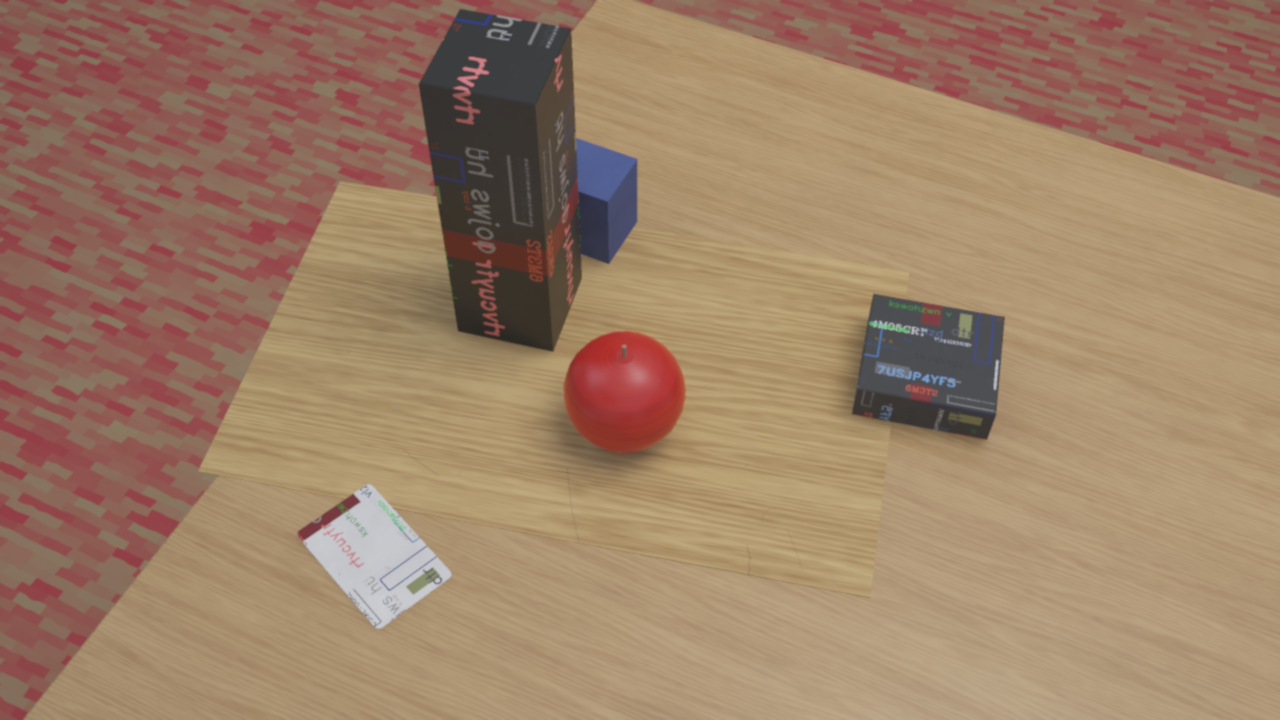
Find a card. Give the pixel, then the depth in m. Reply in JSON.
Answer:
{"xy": [374, 556], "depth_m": 0.807}

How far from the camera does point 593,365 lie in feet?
2.669

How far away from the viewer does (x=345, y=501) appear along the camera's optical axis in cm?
83.0

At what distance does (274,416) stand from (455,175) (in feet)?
0.678

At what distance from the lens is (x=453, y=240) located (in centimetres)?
84.0

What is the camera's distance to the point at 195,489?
1.892 metres

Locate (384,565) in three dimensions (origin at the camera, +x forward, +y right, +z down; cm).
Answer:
(80.3, -15.1, 12.2)

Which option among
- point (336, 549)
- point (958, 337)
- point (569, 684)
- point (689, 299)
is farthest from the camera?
point (689, 299)

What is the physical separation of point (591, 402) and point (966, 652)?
25.9 centimetres

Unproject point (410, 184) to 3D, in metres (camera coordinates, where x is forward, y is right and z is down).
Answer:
(2.262, -0.382, -0.292)

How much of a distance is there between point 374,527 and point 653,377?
19.1 cm

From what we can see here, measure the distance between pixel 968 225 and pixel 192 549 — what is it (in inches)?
22.48

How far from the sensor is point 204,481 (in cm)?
190.1

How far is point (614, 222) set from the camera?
0.930 metres

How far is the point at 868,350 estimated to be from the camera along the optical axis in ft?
2.852

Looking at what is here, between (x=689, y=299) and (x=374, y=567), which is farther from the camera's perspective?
(x=689, y=299)

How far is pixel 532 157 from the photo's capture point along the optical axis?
2.508 ft
